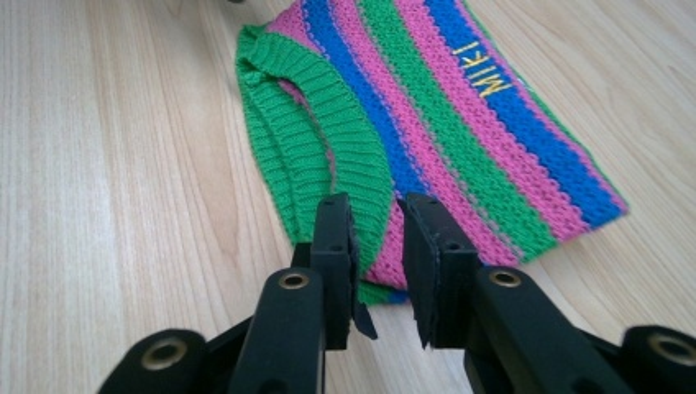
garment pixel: x=460, y=123
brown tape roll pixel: not found
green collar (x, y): x=312, y=140
